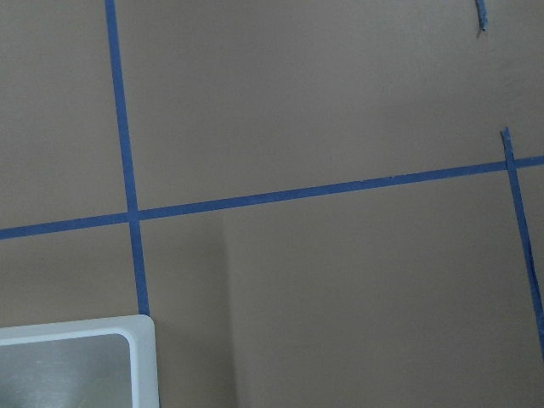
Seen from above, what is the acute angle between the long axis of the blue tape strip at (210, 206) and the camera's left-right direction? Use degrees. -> 8°.
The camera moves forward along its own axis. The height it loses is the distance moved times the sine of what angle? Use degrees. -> 83°.
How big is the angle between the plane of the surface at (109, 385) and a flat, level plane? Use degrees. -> 4°.
